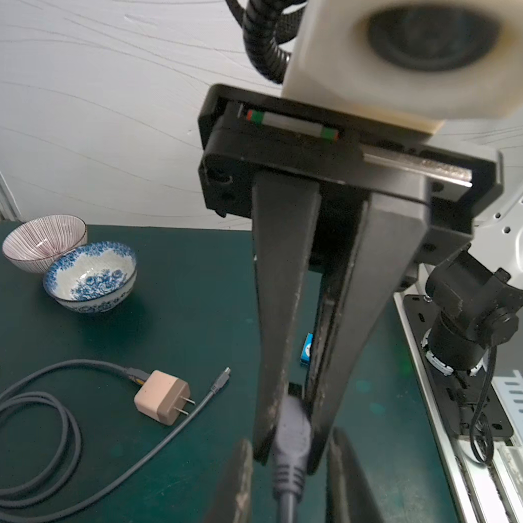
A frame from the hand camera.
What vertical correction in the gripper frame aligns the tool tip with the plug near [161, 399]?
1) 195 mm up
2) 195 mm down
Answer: 2
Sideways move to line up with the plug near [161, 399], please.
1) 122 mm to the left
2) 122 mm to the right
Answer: 1
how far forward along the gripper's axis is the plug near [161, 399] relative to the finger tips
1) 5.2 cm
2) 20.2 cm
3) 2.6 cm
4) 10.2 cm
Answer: 2
